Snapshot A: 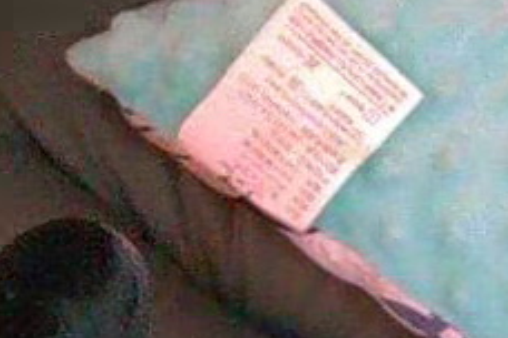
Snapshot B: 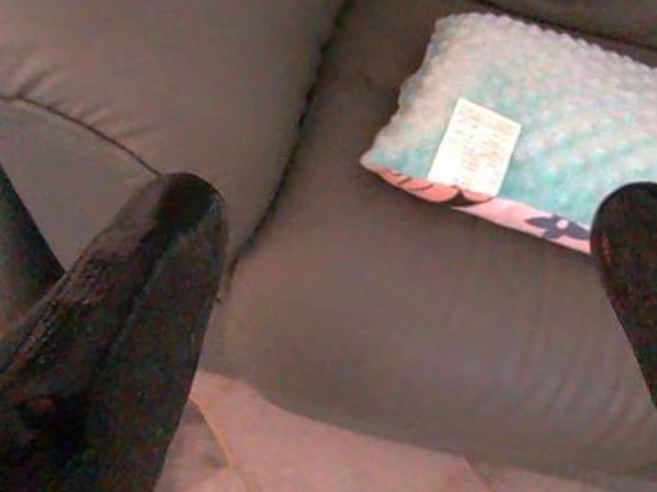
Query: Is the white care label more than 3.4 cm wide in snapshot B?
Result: yes
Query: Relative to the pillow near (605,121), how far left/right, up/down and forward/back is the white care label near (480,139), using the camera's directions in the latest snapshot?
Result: 9.9 cm left, 1.5 cm down and 3.1 cm back
